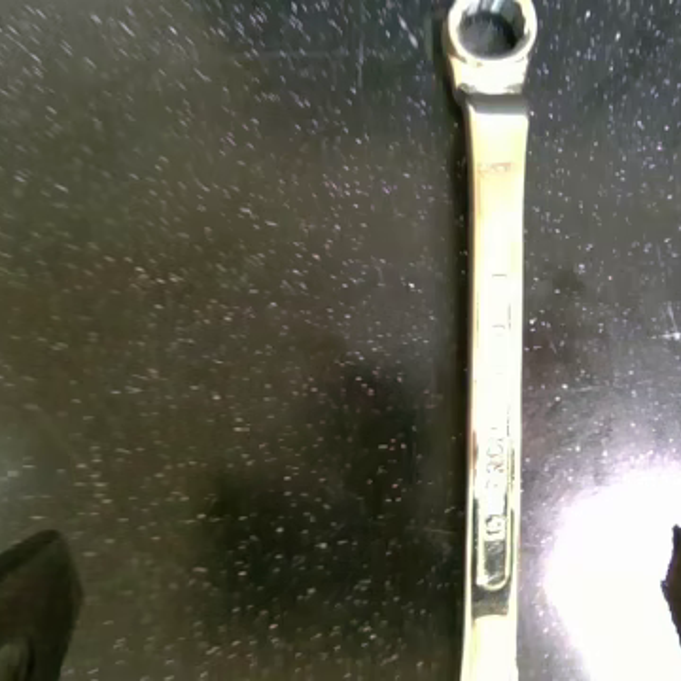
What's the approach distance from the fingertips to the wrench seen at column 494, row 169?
Approx. 80 millimetres.
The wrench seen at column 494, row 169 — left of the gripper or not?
No.
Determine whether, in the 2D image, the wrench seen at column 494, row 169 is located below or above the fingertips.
Above.
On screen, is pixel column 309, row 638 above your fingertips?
No.
